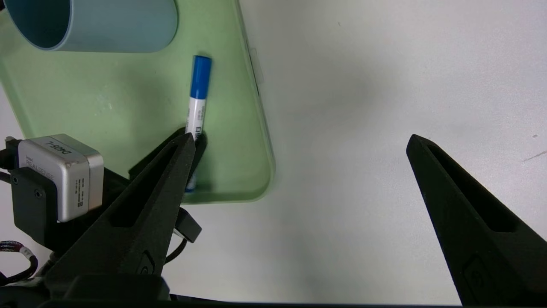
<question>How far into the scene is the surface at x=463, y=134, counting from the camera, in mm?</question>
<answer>202 mm</answer>
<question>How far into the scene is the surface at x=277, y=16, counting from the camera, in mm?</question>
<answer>231 mm</answer>
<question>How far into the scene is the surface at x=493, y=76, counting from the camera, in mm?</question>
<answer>187 mm</answer>
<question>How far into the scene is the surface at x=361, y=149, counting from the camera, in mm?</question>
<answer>234 mm</answer>
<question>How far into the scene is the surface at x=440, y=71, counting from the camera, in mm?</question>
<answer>197 mm</answer>
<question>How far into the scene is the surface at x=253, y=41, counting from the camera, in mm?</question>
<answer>244 mm</answer>
